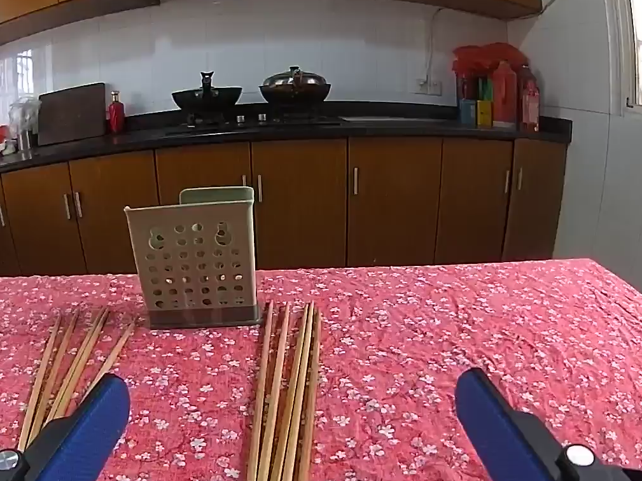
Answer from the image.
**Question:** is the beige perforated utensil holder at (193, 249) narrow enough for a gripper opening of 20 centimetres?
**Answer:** Yes

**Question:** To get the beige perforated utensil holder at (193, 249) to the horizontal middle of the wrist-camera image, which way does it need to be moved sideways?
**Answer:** right

